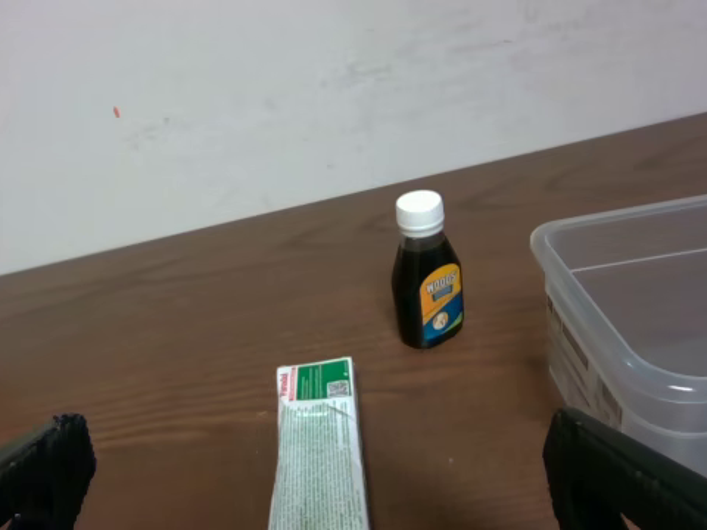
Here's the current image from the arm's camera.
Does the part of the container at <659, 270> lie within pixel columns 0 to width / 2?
no
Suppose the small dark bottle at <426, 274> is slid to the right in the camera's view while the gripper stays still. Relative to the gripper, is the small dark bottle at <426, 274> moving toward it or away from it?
away from it
